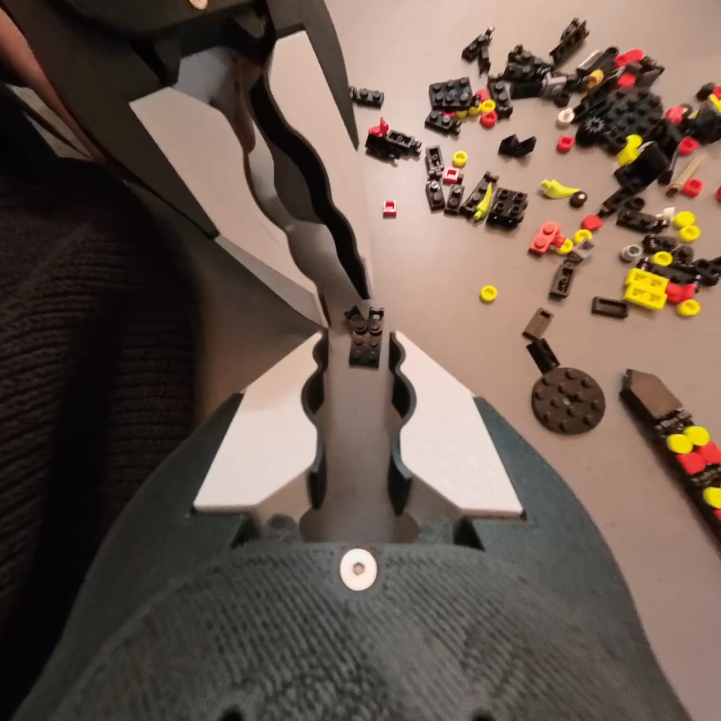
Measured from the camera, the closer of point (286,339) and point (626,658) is point (626,658).
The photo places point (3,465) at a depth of four inches.
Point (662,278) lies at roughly six inches from the camera.
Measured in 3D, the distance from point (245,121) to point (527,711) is eight inches.
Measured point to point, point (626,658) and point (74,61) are seven inches apart.
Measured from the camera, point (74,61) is three inches away.
